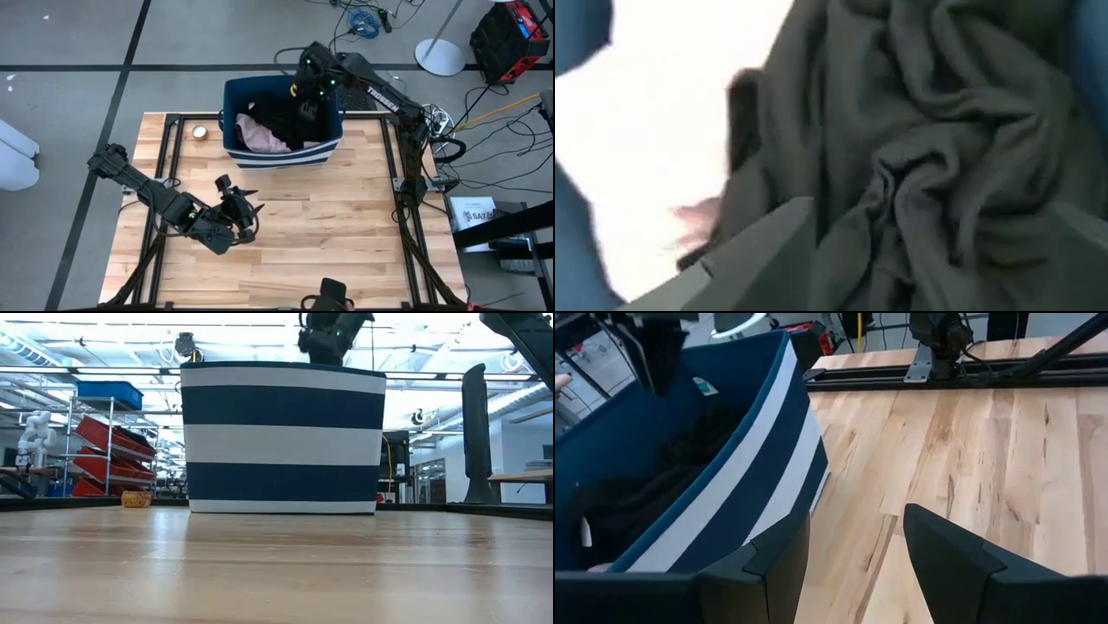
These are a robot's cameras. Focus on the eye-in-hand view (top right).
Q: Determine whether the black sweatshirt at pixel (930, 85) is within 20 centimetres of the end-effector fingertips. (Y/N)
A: Y
